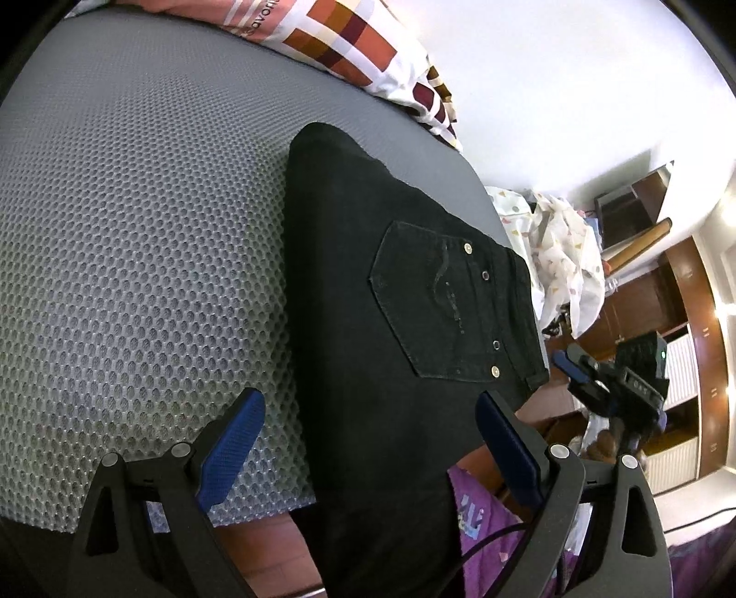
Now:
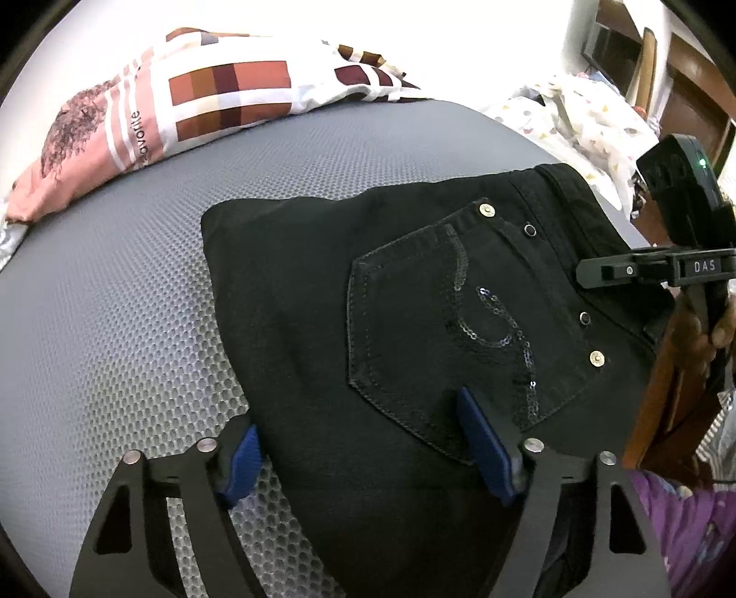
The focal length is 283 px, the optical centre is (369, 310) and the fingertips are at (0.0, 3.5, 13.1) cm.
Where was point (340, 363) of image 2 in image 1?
[367, 266]
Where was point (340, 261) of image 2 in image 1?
[385, 215]
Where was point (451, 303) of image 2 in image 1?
[432, 279]
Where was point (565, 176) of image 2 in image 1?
[521, 264]
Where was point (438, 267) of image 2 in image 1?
[432, 256]
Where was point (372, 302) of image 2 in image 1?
[395, 248]
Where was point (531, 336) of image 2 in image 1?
[464, 329]
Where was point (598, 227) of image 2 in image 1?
[526, 302]
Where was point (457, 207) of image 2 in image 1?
[453, 234]
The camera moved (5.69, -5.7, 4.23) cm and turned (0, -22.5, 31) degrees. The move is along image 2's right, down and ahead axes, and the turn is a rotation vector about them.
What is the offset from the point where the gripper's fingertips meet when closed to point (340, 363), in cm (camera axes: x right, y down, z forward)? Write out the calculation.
Match in image 1: (367, 266)
Lens distortion: small
Corrected for the turn = (367, 266) rotated by (0, 22.5, -31) degrees = (453, 240)
Parallax in y = 240 - 363 = -123 px
Pixels from centre = 240 - 310 = -70 px
Depth = (focal length * move down - pixels from centre * move ahead) / parallax = (283 * (-5.7) - (-70) * 4.23) / (-123) = (-1613.1 - (-296.1)) / (-123) = -1317 / (-123) = 10.7 cm
Right of the camera = (x - centre x) * depth / focal length = (340 - 369) * 10.7 / 283 = -1.1 cm
Down from the camera = (y - centre y) * depth / focal length = (363 - 310) * 10.7 / 283 = 2.0 cm
Offset = (right, down, depth) - fingertips = (-1.1, 2.0, 10.7) - (0.0, 3.5, 13.1) = (-1.1, -1.5, -2.4) cm
Between the fingers? no
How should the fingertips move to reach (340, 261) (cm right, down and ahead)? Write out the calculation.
Match in image 1: (385, 215)
Lens distortion: small
Corrected for the turn = (385, 215) rotated by (0, 22.5, -31) degrees = (441, 184)
Parallax in x = 441 - 340 = 101 px
Pixels from centre = 441 - 369 = 72 px
Depth = (focal length * move right - pixels from centre * move ahead) / parallax = (283 * 5.69 - 72 * 4.23) / 101 = (1610.27 - 304.56) / 101 = 1305.71 / 101 = 12.9 cm
Right of the camera = (x - centre x) * depth / focal length = (340 - 369) * 12.9 / 283 = -1.3 cm
Down from the camera = (y - centre y) * depth / focal length = (261 - 310) * 12.9 / 283 = -2.2 cm
Offset = (right, down, depth) - fingertips = (-1.3, -2.2, 12.9) - (0.0, 3.5, 13.1) = (-1.3, -5.7, -0.2) cm
Between the fingers? no
